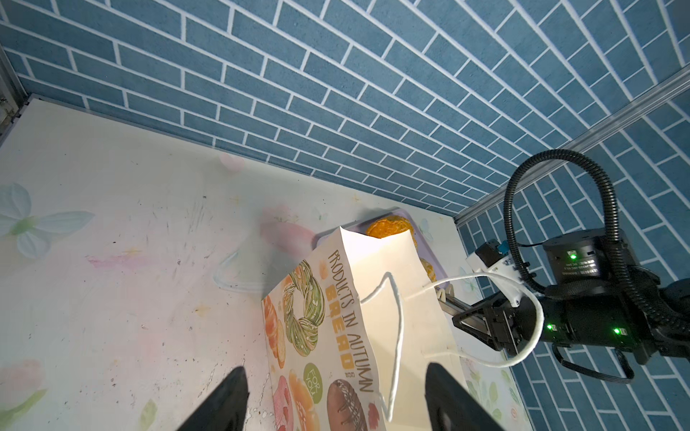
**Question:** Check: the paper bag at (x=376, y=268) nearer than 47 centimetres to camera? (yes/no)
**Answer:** Yes.

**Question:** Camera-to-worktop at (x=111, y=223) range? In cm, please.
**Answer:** 38.7 centimetres.

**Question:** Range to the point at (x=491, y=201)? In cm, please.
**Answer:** 90.0 centimetres from the camera.

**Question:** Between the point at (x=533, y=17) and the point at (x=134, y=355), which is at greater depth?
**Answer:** the point at (x=533, y=17)

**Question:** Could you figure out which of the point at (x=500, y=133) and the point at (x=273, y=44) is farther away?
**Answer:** The point at (x=500, y=133) is further away.

